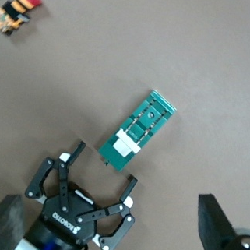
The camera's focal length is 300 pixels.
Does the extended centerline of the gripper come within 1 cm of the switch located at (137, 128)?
no

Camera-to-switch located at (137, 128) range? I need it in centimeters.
42.2

